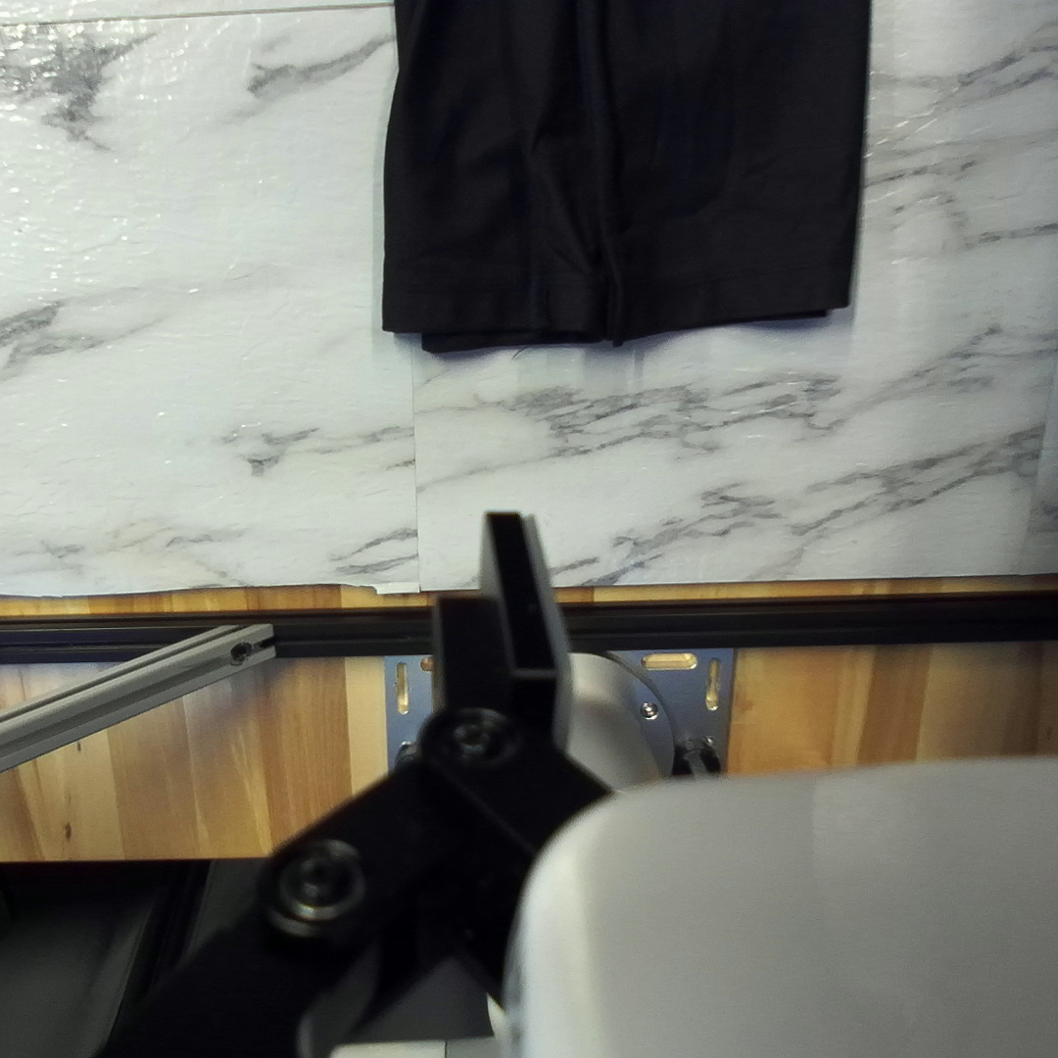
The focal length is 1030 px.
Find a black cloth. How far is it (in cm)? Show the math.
Location: (620, 181)
Opposite edges: (385, 175), (860, 175)
Size in pixels = 860 - 385 = 475 px
Physical size ≈ 21.0 cm
Depth = focal length * physical size / size in pixels = 1030 * 21.0 / 475 = 45.5 cm
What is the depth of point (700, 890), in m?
0.071
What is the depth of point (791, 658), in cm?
55.3
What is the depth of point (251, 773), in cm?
58.8
